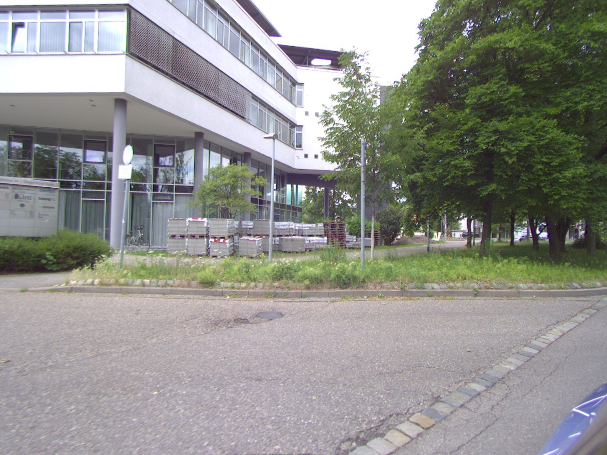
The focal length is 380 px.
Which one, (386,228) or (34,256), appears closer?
(34,256)

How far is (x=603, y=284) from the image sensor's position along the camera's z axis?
912 centimetres

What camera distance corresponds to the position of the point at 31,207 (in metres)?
10.3

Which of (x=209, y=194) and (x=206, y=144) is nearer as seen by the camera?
(x=209, y=194)

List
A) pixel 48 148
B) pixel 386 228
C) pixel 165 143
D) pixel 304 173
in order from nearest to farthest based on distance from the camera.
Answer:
1. pixel 165 143
2. pixel 48 148
3. pixel 386 228
4. pixel 304 173

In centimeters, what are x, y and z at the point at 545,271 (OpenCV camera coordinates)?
(584, 103, 947)

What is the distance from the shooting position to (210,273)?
736cm

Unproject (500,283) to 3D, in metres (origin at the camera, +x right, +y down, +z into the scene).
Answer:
(4.42, 1.21, 8.75)

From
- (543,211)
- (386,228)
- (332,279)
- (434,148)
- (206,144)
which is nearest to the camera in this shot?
(332,279)

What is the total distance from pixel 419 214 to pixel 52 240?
13.0 m

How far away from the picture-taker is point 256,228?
18.0 meters

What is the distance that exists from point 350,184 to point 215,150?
15063 millimetres

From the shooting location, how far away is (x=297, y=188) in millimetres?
35381

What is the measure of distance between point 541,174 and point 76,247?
13.8m

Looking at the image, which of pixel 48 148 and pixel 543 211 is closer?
pixel 543 211

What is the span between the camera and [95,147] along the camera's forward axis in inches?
968

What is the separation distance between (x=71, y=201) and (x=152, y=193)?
4452 millimetres

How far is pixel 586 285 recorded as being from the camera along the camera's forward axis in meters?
8.90

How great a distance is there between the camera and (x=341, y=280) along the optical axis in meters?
7.49

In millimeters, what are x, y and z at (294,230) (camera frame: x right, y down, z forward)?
(-594, 174, 23766)

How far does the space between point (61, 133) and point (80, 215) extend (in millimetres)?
5274

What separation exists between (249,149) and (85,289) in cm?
1926

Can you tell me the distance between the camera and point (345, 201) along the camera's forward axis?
46137 millimetres
